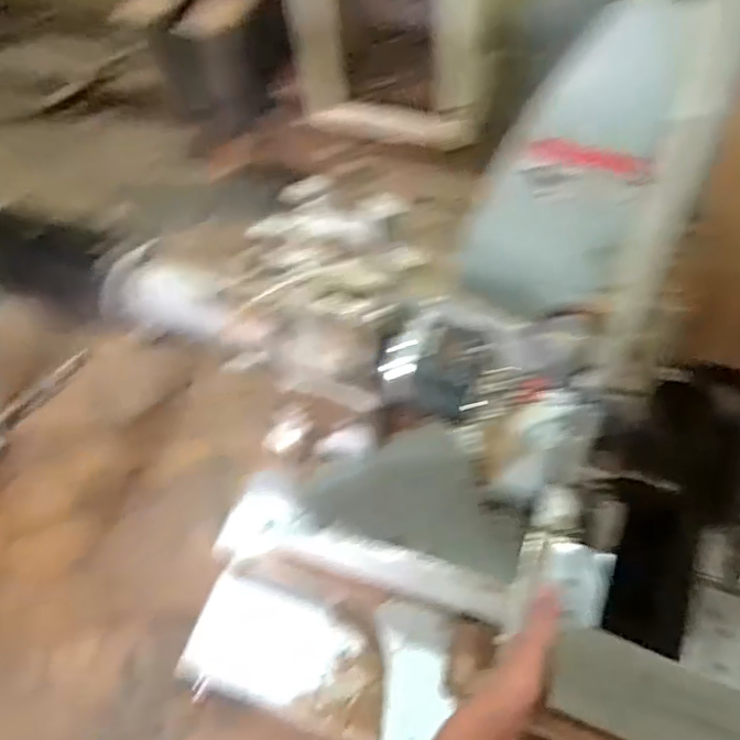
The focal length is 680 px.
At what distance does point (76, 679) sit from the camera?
133.2 cm

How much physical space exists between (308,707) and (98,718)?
2.467 feet

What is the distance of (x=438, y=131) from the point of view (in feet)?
6.122

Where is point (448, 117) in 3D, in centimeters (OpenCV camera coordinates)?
(21.4, -65.0, 186.7)

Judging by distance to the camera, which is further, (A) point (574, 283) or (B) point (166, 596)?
(B) point (166, 596)

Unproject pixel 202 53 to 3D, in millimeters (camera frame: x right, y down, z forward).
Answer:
(-416, -781, 1843)

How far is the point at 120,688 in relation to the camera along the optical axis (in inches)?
53.41

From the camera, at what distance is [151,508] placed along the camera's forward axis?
1494mm

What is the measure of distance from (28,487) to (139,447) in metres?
0.286

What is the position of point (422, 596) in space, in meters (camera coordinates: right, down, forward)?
(0.064, 0.273, 0.781)

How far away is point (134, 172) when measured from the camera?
2014 millimetres

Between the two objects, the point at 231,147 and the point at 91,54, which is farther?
the point at 91,54

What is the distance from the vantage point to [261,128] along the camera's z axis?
1.992 metres

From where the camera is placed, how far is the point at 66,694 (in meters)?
1.312

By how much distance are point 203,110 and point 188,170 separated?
189 mm

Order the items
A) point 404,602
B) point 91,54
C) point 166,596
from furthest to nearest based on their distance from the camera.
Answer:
point 91,54, point 166,596, point 404,602

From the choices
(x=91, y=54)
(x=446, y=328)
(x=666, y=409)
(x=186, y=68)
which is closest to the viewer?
(x=446, y=328)

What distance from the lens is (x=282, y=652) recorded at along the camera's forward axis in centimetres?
86.8

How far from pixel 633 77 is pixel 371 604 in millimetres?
652

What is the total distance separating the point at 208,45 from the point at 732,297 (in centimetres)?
156.1

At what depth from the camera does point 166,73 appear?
1.903m

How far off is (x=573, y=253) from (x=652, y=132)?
7.34 inches

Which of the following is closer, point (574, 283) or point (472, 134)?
point (574, 283)
